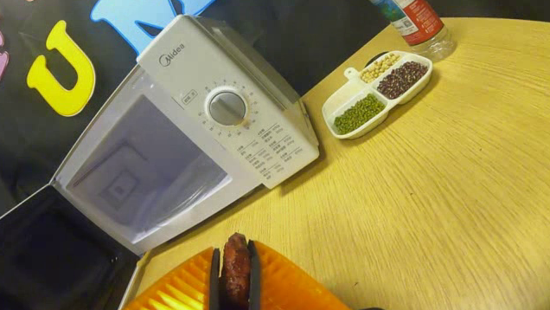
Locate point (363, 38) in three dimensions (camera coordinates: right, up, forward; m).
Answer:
(0.233, 0.327, 0.635)

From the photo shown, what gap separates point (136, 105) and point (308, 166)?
0.216 metres

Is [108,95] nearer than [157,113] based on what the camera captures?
No

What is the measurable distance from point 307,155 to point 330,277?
0.530 feet

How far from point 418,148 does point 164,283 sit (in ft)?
0.738

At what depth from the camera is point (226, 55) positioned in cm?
25.9

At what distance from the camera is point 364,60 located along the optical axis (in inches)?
19.94

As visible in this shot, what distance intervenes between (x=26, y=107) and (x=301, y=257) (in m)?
1.125

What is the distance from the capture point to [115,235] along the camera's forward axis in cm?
39.0

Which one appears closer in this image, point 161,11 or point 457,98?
point 457,98

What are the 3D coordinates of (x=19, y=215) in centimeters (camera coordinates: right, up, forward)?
(-33.4, -10.4, 25.7)

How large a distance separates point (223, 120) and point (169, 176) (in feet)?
0.405

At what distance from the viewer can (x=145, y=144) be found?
313 millimetres

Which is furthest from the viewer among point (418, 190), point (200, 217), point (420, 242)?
point (200, 217)

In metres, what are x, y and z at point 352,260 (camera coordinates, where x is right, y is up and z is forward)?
(0.058, -0.087, 0.188)

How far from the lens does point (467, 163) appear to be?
0.177 meters

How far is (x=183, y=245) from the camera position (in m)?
0.377

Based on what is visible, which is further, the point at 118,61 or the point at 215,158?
the point at 118,61

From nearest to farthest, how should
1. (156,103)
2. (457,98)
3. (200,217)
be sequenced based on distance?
(457,98) → (156,103) → (200,217)

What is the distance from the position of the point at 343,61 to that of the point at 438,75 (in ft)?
1.383

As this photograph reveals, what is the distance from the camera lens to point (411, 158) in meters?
0.227

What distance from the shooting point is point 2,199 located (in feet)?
2.336

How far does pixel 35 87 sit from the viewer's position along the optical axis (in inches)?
28.44
